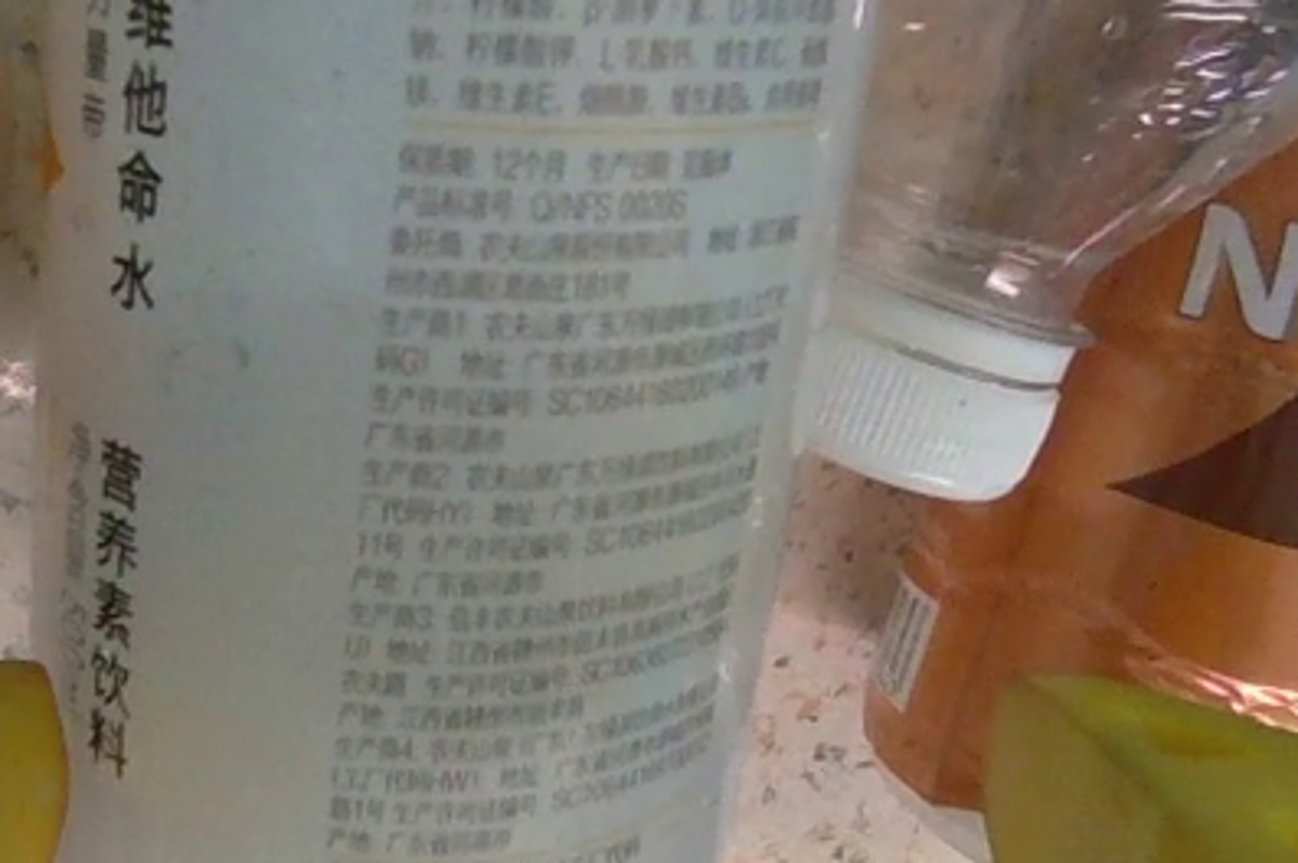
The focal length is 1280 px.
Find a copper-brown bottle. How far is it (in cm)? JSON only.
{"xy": [1263, 514], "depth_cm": 12.7}
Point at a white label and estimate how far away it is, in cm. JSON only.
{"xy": [449, 89], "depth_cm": 7.6}
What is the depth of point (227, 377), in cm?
8.3
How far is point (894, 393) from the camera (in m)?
0.12
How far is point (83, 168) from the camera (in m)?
0.09
